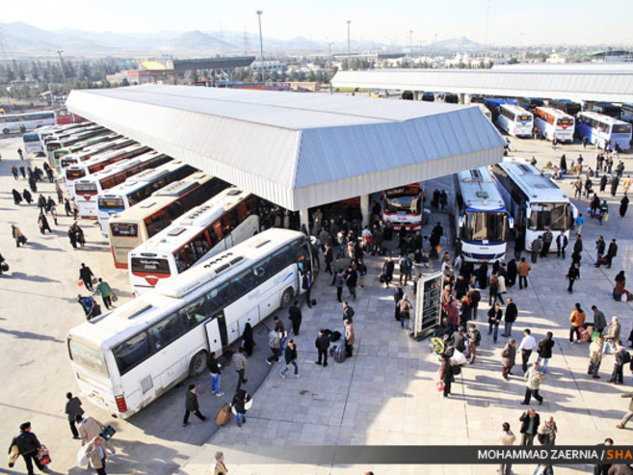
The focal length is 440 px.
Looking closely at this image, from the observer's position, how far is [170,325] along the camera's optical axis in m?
11.4

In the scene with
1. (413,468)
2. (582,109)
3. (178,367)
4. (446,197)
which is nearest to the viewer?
(413,468)

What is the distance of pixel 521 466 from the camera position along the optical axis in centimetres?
883

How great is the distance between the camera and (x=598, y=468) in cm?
800

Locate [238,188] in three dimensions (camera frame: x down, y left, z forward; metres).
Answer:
(-2.27, 3.60, 20.52)

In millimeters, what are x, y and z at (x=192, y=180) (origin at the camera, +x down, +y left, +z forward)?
(-2916, 6365, 22856)

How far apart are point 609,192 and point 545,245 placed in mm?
12807

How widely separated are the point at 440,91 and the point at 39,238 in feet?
147

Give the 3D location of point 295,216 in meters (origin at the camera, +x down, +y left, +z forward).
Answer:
(-1.07, 1.07, 22.38)

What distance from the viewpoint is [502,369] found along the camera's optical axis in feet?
38.6

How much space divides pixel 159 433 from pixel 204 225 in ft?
26.5

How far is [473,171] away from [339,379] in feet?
46.5

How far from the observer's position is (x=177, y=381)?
12.0 meters

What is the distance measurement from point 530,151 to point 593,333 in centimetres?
3070

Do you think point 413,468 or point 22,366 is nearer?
point 413,468

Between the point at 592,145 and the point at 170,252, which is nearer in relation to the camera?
the point at 170,252

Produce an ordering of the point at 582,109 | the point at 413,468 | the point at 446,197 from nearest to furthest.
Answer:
1. the point at 413,468
2. the point at 446,197
3. the point at 582,109

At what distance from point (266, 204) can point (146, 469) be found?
47.8 feet

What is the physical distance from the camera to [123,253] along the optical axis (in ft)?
60.4

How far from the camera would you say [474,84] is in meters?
49.1

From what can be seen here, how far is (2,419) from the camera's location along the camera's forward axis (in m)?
11.7

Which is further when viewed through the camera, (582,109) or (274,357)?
(582,109)

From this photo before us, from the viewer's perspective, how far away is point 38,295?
18889mm
